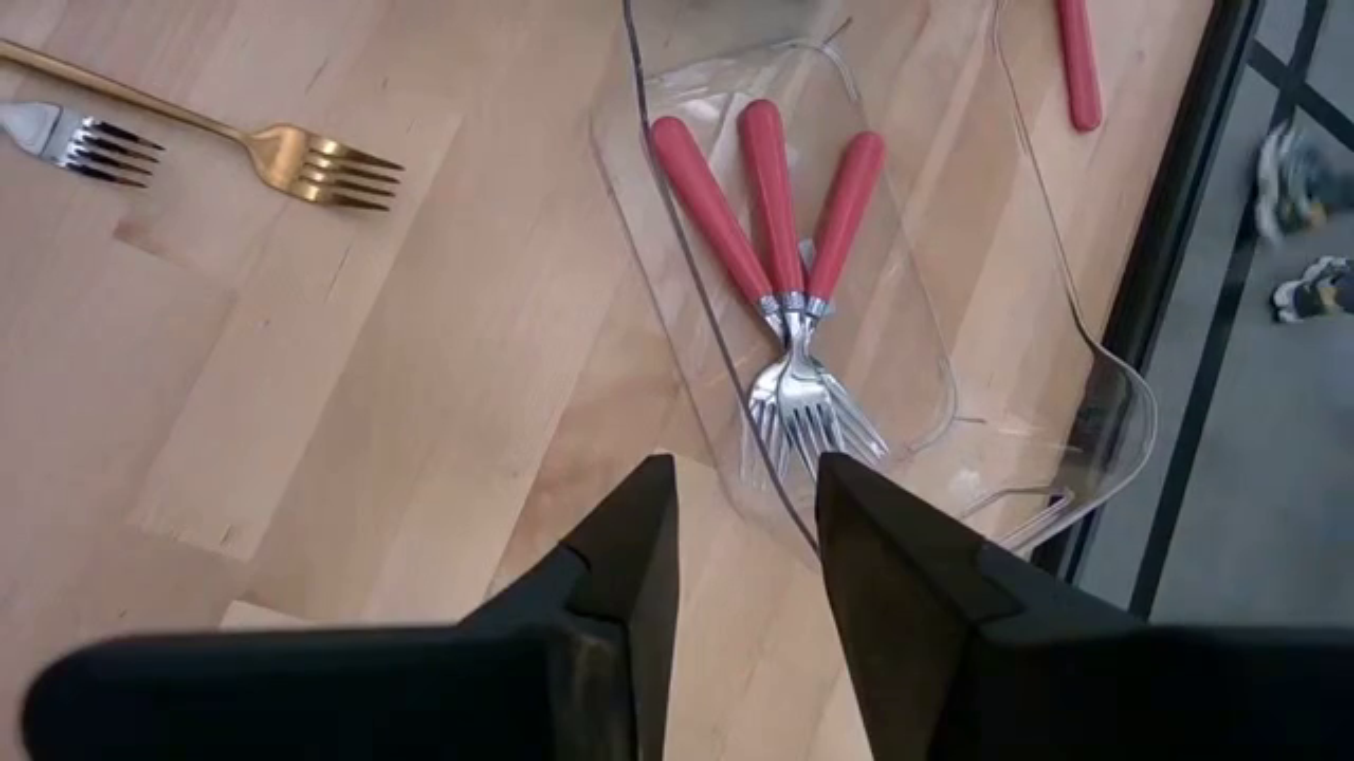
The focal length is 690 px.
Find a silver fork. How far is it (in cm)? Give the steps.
Location: (81, 144)
Endpoints: (66, 167), (84, 118)
Size in pixels = √((84 - 66)² + (167 - 118)²) = 52 px
Real size ≈ 2.0 cm
Distance from the camera = focal length × real size / size in pixels = 690 × 2.0 / 52 = 26.5 cm
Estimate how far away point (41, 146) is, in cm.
25.2
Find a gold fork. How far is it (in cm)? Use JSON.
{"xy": [307, 165], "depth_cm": 27.8}
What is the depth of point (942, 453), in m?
0.382
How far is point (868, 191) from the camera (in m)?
0.357
